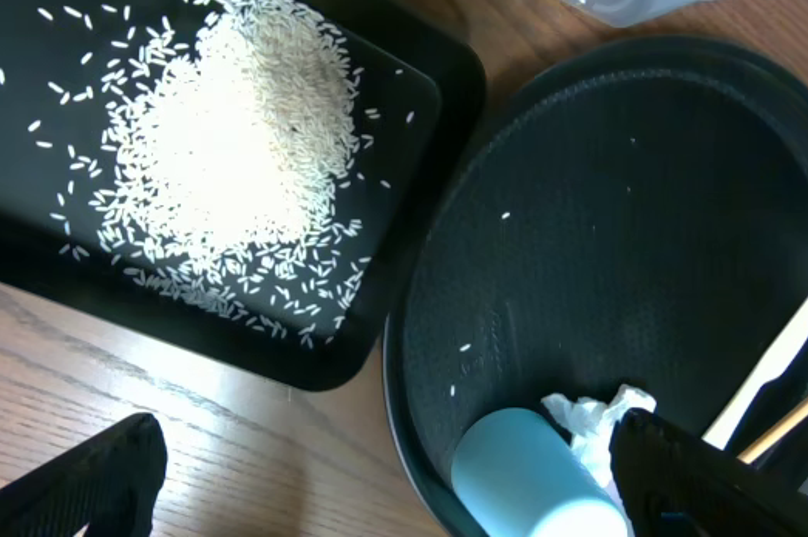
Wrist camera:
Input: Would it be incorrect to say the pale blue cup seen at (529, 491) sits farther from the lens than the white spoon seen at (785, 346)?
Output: Yes
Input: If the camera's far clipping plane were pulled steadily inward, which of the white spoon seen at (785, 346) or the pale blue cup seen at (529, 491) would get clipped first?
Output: The white spoon
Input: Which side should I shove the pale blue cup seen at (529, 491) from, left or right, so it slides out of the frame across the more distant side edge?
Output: Right
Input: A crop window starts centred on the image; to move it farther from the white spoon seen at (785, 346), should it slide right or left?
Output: Left
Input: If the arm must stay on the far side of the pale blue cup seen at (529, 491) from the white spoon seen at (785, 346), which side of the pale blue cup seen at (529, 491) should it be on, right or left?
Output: Left
